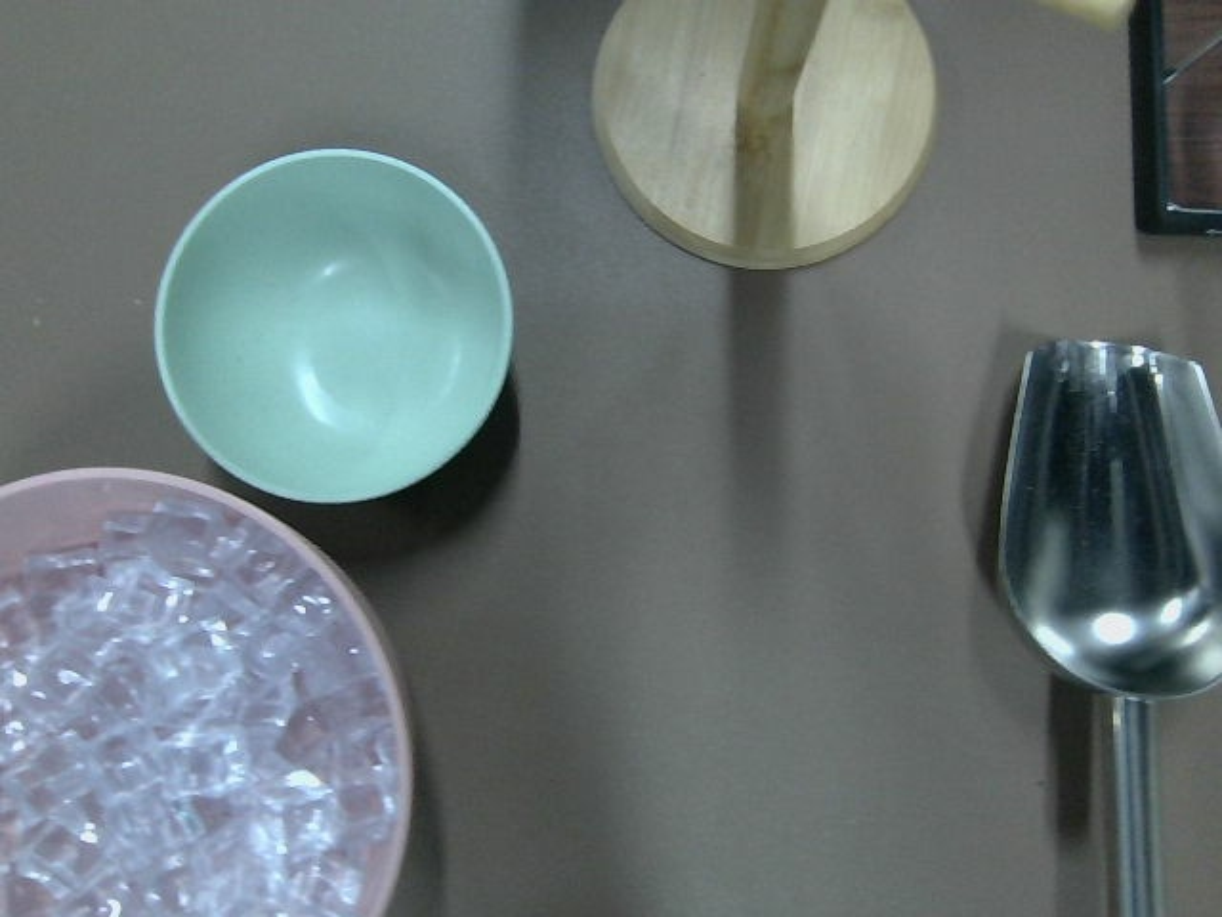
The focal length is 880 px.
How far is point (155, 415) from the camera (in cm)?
38.9
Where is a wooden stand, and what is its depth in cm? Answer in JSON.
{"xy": [762, 127], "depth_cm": 38.2}
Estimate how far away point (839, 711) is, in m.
0.37
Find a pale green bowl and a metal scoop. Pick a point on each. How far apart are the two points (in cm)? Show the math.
Pale green bowl: at (335, 325), depth ≈ 38.5 cm
Metal scoop: at (1116, 526), depth ≈ 35.1 cm
Gap in the image plane ≈ 33.2 cm
Depth gap = 38.5 - 35.1 = 3.4 cm
Straight-line distance = sqrt(gap in the image plane^2 + depth gap^2) = sqrt(33.2^2 + 3.4^2) = 33.4 cm
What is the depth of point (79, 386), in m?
0.39
